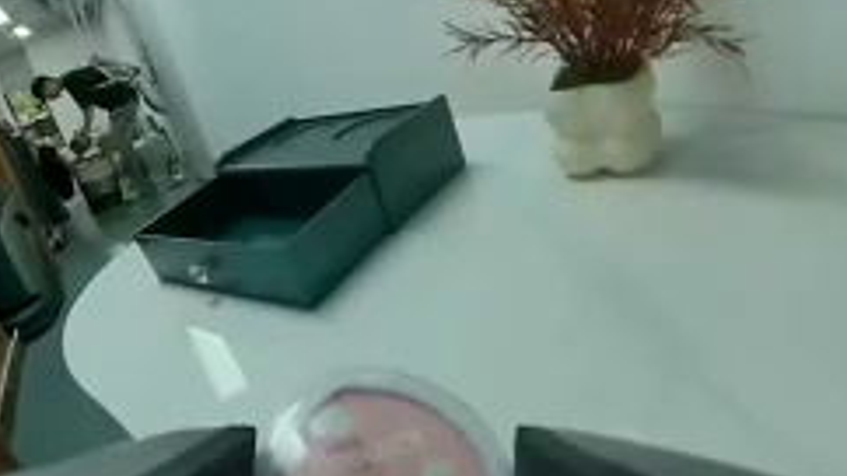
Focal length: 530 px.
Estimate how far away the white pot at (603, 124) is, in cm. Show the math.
Physical span: about 8.3 cm
Opposite edges: (556, 140), (654, 115)
Span in the image = sqrt((654 - 556)^2 + (140 - 115)^2) = 101 px
Depth = focal length * physical span / span in the image = 530 * 8.3 / 101 = 43.6 cm
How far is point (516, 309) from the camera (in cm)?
31.1
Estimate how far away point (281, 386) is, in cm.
31.1
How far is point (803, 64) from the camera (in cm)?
38.2
